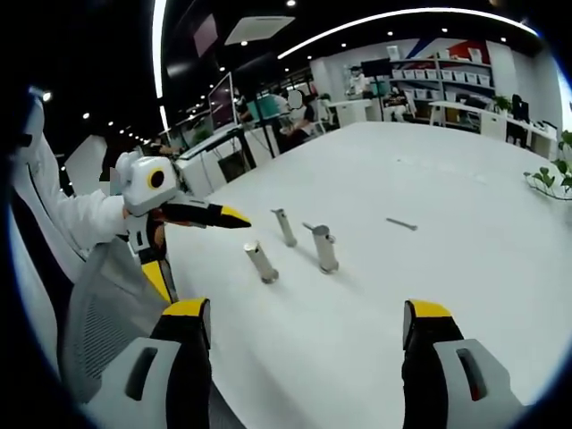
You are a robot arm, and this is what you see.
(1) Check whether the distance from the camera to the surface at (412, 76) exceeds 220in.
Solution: no
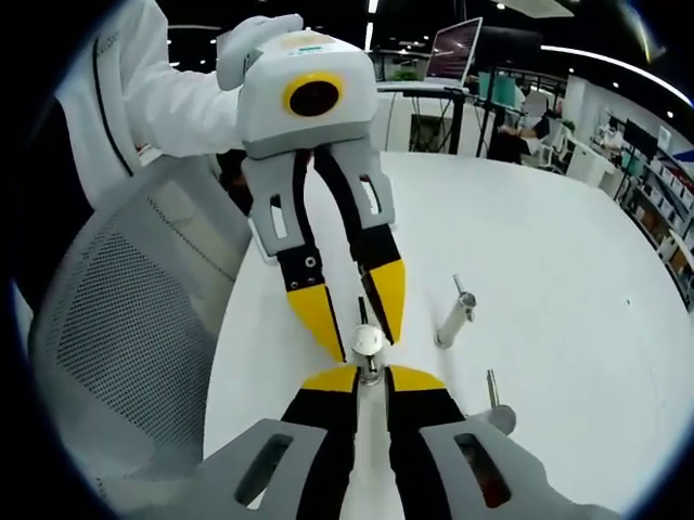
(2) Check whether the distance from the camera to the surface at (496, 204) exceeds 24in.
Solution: no
